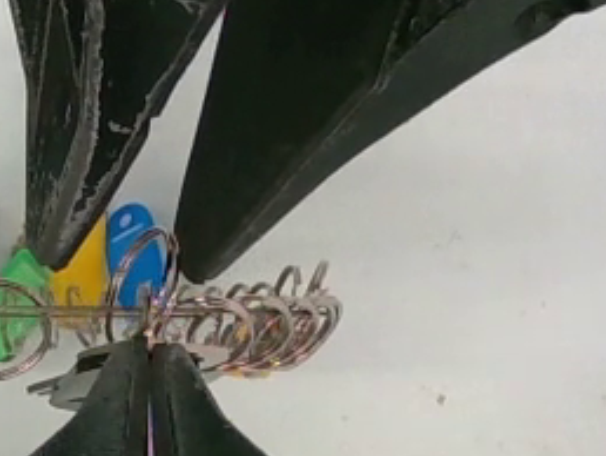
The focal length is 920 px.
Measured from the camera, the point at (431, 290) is 413 mm away.
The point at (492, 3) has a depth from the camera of 117 mm.
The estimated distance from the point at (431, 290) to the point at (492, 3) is 303 mm.
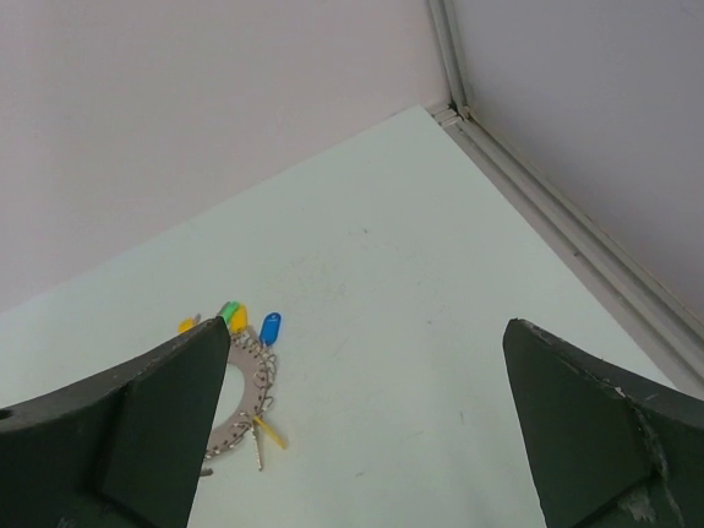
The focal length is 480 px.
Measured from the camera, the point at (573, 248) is 520 mm away.
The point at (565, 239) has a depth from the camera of 532 mm.
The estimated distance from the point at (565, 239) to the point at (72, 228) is 737 mm.
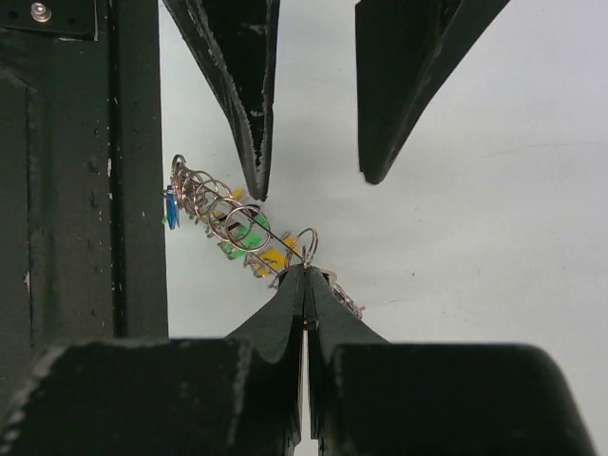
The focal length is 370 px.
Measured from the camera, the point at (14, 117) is 296 mm away.
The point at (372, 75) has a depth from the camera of 126 mm.
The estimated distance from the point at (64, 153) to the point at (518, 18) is 532 mm.
